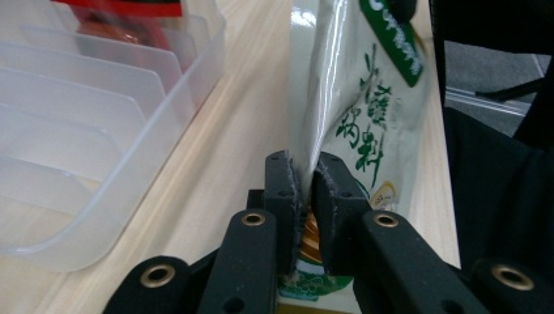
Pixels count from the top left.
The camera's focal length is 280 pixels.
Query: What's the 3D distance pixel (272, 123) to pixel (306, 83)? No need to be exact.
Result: 136 millimetres.
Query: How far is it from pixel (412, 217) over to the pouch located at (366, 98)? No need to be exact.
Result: 87 millimetres.
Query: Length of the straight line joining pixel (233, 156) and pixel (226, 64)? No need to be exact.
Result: 122 millimetres.
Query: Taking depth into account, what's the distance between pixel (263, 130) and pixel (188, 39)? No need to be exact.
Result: 87 millimetres.
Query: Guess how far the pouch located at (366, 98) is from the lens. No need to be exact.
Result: 165 millimetres.
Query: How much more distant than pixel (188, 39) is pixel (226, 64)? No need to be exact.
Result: 91 millimetres.
